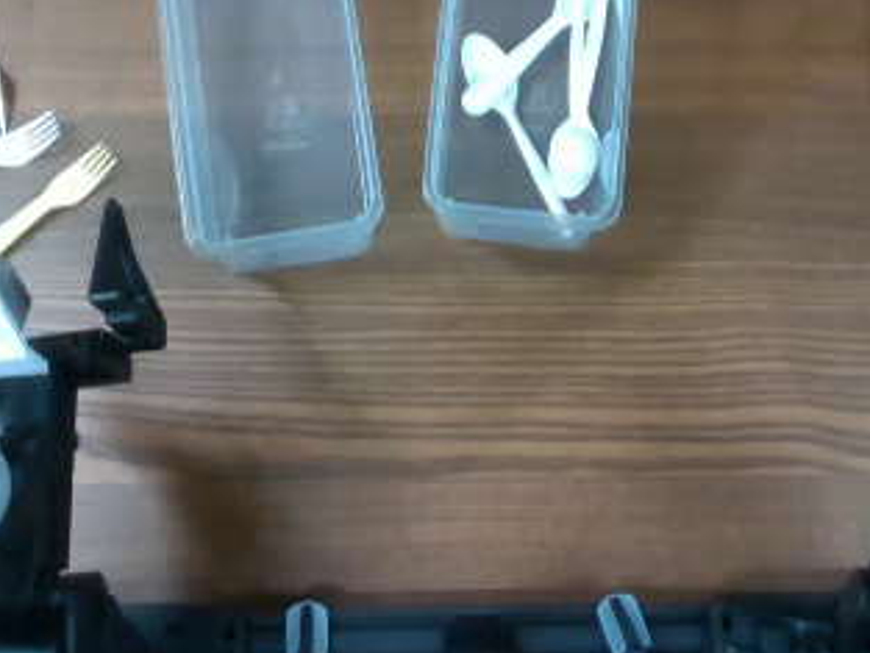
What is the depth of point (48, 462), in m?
0.675
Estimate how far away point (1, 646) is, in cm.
62.9
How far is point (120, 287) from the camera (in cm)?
69.0
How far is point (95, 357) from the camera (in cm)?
69.1
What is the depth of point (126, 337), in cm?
72.9
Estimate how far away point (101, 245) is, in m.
0.716
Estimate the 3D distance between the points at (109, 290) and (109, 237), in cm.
4.2
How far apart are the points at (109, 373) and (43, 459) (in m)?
0.065
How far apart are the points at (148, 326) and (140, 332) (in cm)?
0.7
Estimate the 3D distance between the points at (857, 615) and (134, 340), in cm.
43.7
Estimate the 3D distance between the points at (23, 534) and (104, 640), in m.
0.111
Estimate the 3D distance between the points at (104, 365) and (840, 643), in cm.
45.6
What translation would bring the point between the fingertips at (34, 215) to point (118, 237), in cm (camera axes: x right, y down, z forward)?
5.2, 1.3, -1.0
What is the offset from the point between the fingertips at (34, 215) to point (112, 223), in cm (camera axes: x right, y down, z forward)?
5.2, 0.4, -2.4
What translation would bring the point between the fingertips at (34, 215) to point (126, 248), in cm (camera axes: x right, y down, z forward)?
5.7, 1.9, -1.1
